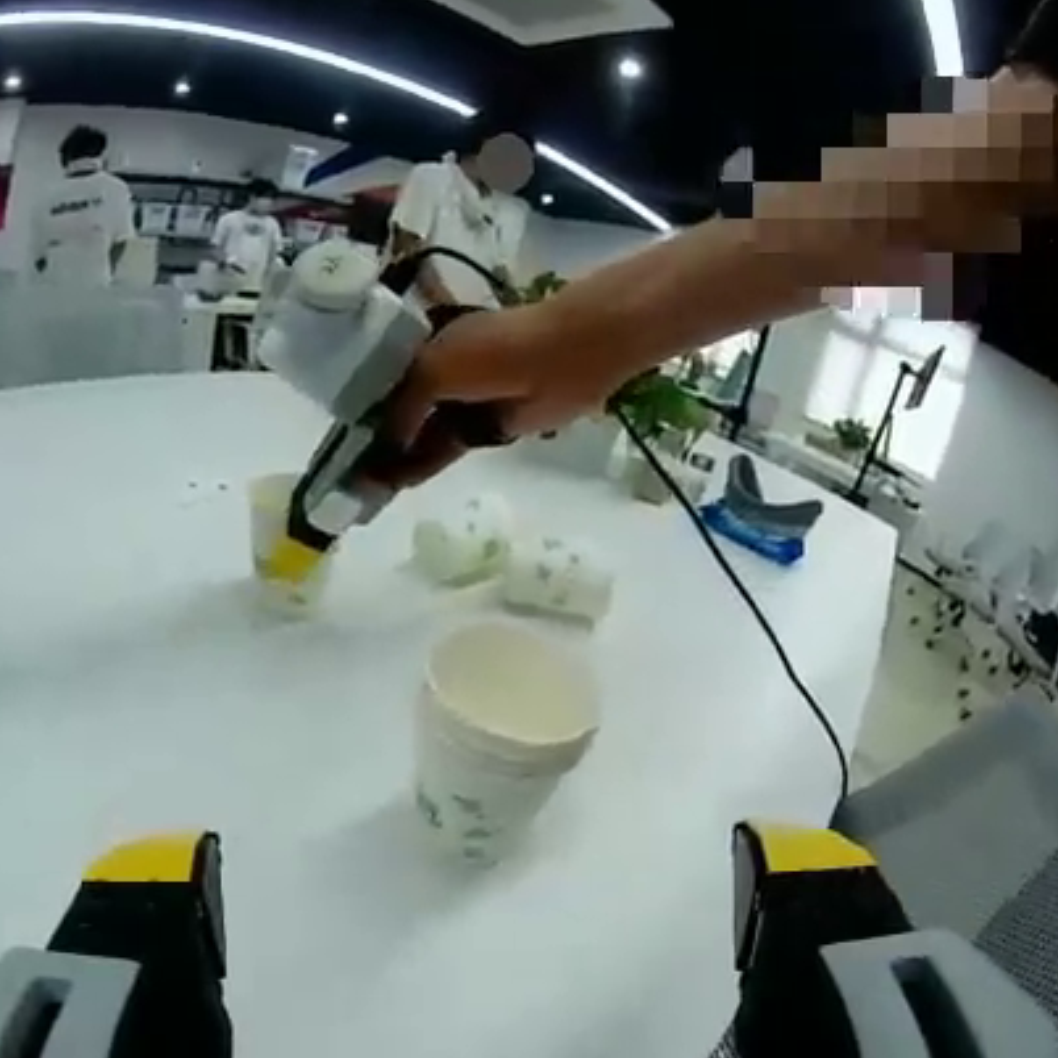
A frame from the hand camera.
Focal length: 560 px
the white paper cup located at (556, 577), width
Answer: 86 mm
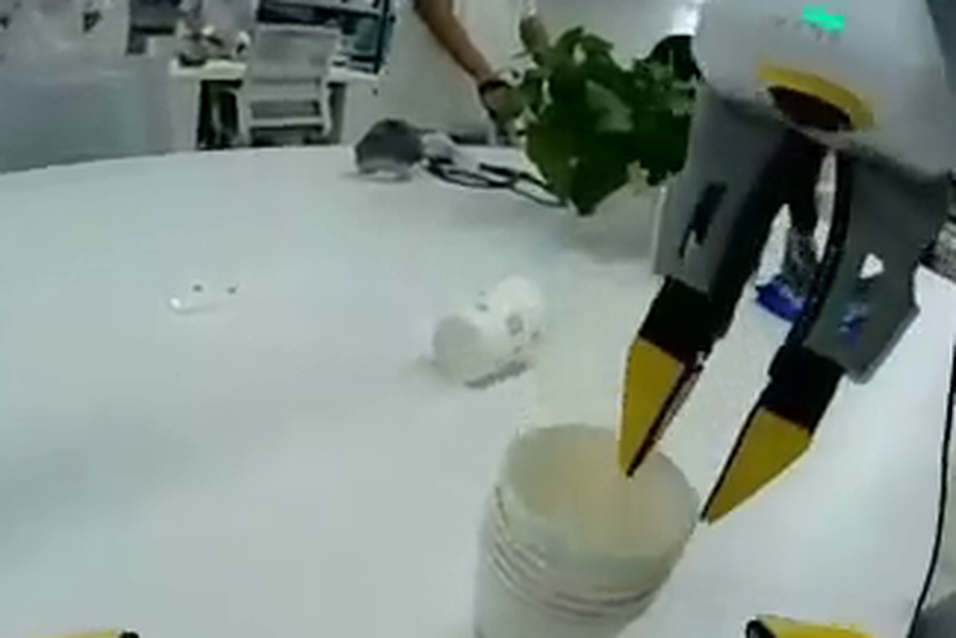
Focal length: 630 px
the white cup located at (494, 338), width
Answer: 58 mm
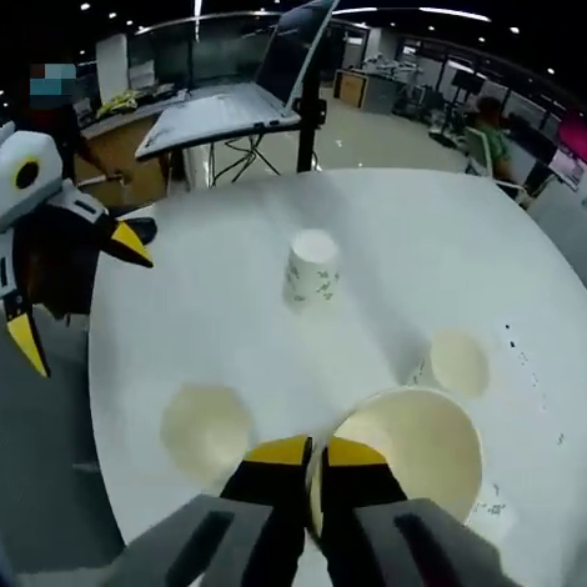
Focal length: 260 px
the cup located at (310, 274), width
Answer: 56 mm
